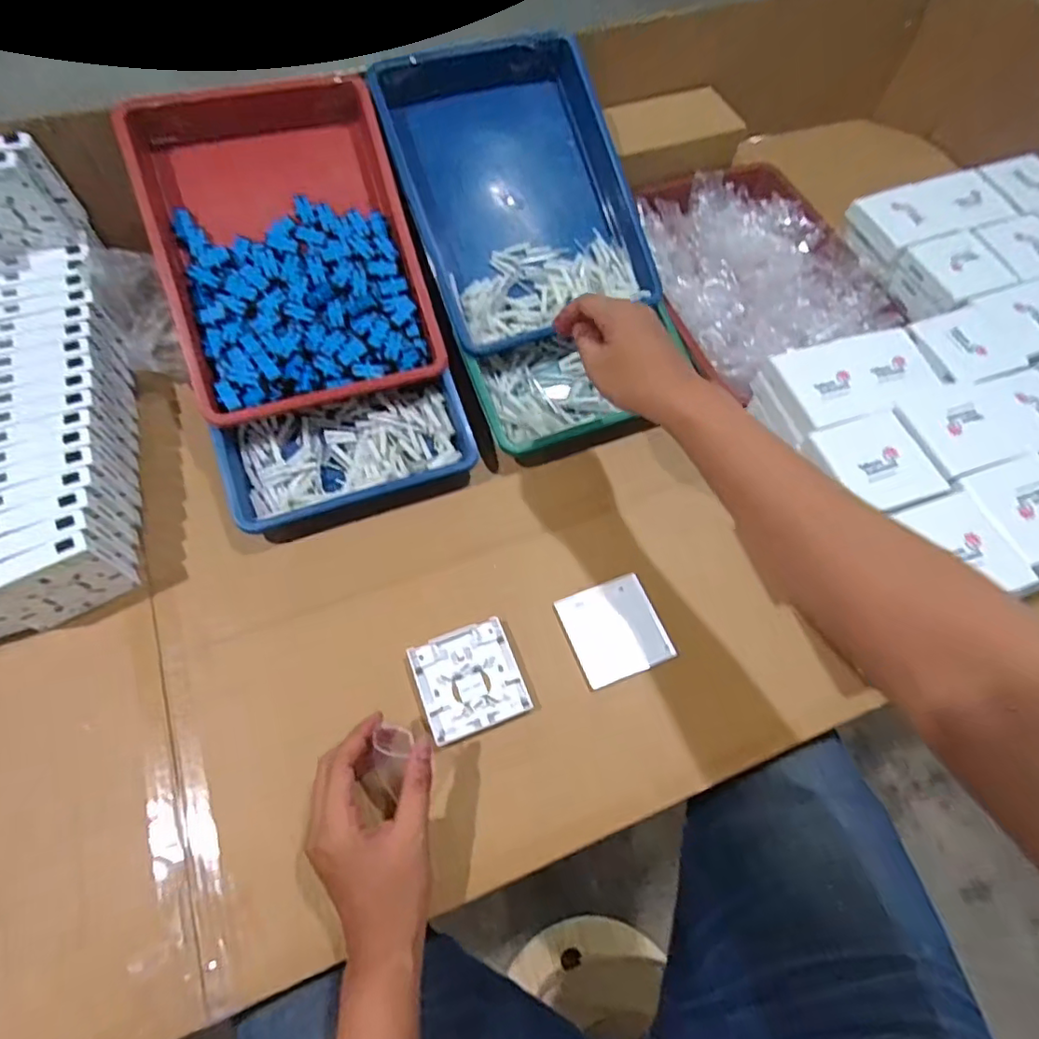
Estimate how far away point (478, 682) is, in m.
0.509
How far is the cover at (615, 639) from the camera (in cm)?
53.9
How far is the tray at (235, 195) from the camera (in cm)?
57.9
